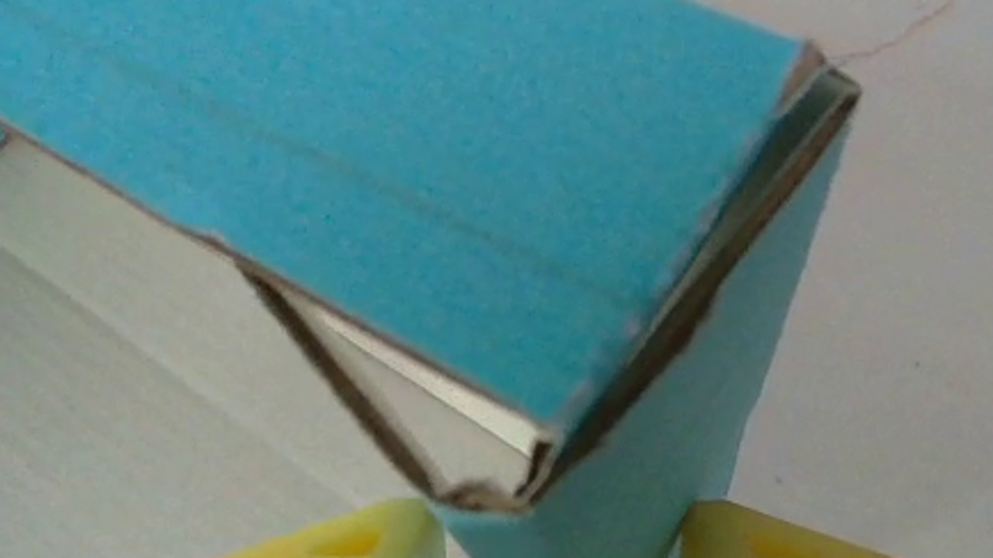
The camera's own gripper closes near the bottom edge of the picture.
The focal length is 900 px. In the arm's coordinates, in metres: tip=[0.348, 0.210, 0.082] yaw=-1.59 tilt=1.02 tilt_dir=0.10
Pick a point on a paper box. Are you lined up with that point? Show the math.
Paper box: at (515, 184)
Spot straight below the gripper: (562, 545)
Gap right in the picture: about 0.008 m, ignoring height (the point only appears left of the landing spot because of the viewpoint)
Gap up in the picture: about 0.010 m
Picture right, in the arm's axes = (cos(yaw), sin(yaw)) = (cos(-1.59), sin(-1.59)) = (-0.019, -1.000)
Picture up, in the arm's axes = (-sin(yaw), cos(yaw)) = (1.000, -0.019)
Move = gap right * picture right + gap up * picture up = 0.008 * (-0.019, -1.000) + 0.010 * (1.000, -0.019) = (0.010, -0.008) m
New position = tip + move = (0.348, 0.210) + (0.010, -0.008) = (0.358, 0.202) m
Distance to move = sqrt(0.010^2 + (-0.008)^2) = 0.013 m
Lined up (within 0.02 m)? 0.013 < 0.02, so yes
